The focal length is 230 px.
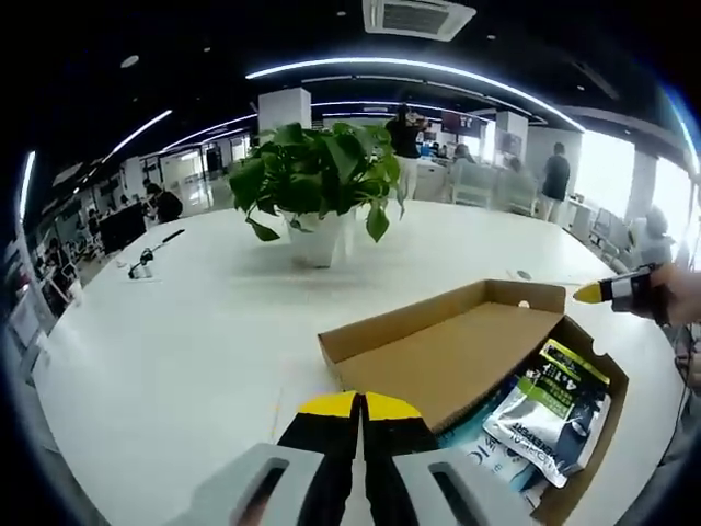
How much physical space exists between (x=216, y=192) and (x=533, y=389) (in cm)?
545.9

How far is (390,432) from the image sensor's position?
0.071m

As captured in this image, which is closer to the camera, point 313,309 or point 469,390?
point 469,390

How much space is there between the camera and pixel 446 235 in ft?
2.093

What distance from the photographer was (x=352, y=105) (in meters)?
4.533

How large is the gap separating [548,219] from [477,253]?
3141mm

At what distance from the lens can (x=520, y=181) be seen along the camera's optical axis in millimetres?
2292

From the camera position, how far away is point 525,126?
3.242 m

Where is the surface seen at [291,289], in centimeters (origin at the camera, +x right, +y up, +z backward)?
(-12.9, -0.9, -41.8)

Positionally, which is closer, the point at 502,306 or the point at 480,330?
the point at 480,330

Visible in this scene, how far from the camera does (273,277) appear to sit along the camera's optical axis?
452mm

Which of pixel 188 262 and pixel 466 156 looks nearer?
pixel 188 262

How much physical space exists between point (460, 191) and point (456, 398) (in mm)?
2688

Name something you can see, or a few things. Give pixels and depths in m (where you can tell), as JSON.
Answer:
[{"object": "white table", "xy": [164, 340]}, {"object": "potted plant", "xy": [318, 181], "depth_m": 0.319}, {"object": "shoe box", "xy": [482, 362], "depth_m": 0.198}, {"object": "green-and-white pouch", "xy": [553, 406]}, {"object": "bluish packet", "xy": [493, 455], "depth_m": 0.141}, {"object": "small stand", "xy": [142, 263]}]

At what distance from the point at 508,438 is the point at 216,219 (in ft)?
3.604

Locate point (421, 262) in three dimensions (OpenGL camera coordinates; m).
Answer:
(0.135, 0.050, -0.502)

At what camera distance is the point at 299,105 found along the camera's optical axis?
3737mm

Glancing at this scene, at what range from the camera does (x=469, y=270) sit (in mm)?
480
